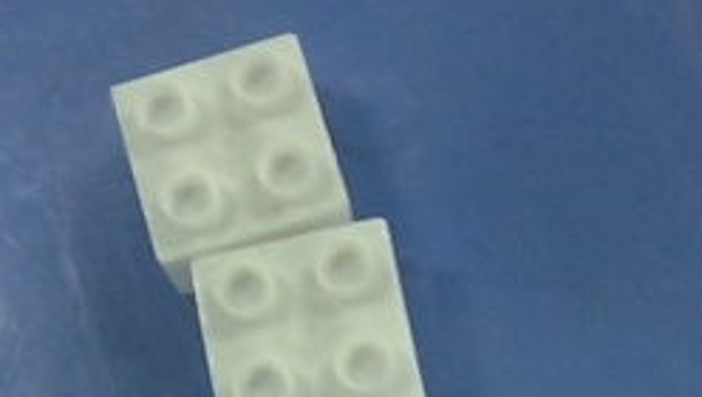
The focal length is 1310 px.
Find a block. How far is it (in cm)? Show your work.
Location: (227, 146)
Edge pixels: (138, 192), (328, 133)
Span in the image = √((328 - 138)² + (192 - 133)²) = 199 px
Real span ≈ 3.1 cm
Depth = focal length × real span / span in the image = 1310 × 3.1 / 199 = 20.4 cm
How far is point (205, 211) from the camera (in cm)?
20.5
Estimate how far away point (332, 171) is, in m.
0.207
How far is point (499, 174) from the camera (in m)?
0.227
